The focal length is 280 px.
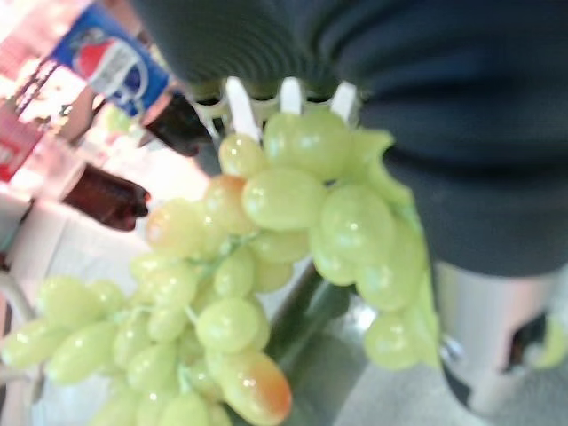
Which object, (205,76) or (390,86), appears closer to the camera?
(390,86)

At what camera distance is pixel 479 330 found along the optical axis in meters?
0.064

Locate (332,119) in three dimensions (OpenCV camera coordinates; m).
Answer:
(0.018, -0.045, 0.116)

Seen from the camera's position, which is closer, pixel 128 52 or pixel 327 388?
pixel 327 388

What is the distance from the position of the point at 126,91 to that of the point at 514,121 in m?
0.294

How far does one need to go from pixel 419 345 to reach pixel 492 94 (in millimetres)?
99

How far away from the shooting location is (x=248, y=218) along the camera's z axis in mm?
122

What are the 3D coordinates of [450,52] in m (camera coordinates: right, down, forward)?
(0.025, -0.027, 0.043)

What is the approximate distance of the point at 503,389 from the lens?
0.234 feet

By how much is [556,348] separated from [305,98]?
0.432 ft

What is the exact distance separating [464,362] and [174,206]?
0.414 ft

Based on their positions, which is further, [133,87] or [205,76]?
[133,87]

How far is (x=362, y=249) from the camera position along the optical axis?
0.100m

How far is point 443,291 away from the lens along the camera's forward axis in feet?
0.221

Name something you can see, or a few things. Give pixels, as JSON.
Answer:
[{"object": "grapes", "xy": [267, 235]}]

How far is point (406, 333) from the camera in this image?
0.376 ft

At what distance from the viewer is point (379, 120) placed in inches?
2.24

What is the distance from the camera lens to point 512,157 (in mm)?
44
